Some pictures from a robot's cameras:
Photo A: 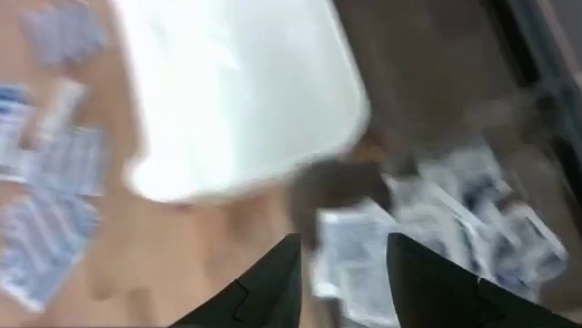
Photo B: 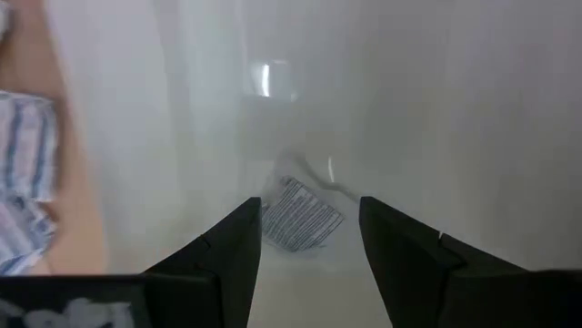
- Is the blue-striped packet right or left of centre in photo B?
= left
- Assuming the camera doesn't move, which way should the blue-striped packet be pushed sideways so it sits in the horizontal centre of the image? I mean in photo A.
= right
